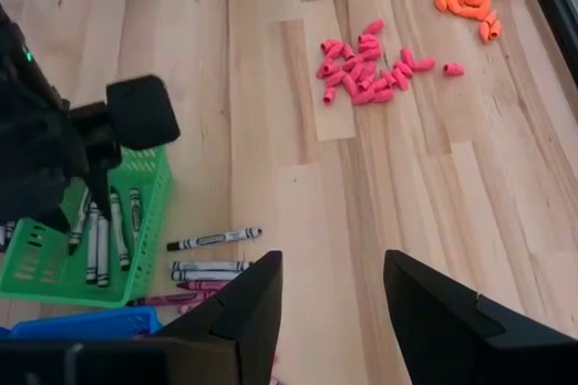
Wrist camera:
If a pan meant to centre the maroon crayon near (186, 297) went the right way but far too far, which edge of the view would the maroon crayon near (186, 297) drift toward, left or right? right
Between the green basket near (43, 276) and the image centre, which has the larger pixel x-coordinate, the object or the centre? the centre
